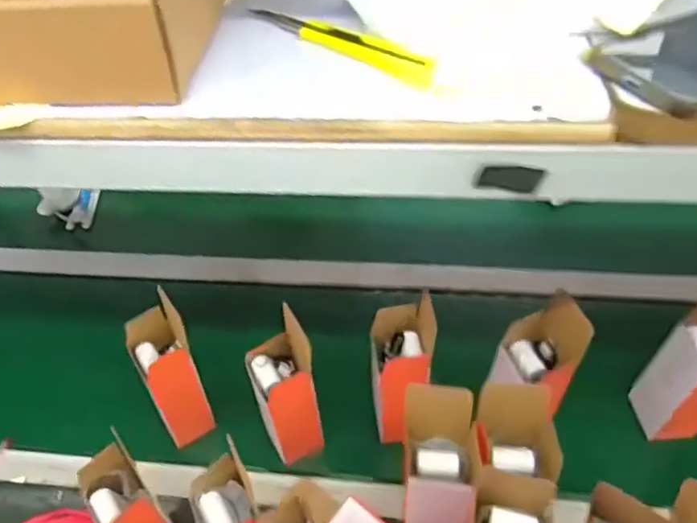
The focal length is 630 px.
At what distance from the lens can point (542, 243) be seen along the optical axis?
1165 millimetres

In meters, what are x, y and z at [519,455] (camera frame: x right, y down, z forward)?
(0.164, 0.188, 0.622)

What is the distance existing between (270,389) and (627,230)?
705 mm

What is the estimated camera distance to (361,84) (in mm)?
400

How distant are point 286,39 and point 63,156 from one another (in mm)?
172

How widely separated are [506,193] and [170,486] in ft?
1.95

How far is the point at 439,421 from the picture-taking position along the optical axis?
59.6 centimetres

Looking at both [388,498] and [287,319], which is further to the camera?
[388,498]

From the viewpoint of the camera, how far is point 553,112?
14.17 inches

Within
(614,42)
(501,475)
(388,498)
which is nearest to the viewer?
(614,42)

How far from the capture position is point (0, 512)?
766 mm

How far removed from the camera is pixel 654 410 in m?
0.78

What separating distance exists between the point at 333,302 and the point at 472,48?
57.0 centimetres

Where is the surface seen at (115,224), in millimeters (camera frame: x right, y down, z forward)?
(-425, -68, 1113)

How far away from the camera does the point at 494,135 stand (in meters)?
0.36

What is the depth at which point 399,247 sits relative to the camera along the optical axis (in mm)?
1259

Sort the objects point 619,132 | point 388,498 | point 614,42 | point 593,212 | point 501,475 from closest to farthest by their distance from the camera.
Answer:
point 619,132 → point 614,42 → point 501,475 → point 388,498 → point 593,212

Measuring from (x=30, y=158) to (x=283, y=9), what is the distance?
8.04 inches

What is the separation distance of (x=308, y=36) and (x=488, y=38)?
116 mm

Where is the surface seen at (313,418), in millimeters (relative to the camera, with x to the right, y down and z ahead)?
(-42, 187, 745)

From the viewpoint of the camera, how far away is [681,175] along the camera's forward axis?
1.409 ft

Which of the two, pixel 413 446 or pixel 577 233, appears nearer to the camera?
pixel 413 446

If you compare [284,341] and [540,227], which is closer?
[284,341]
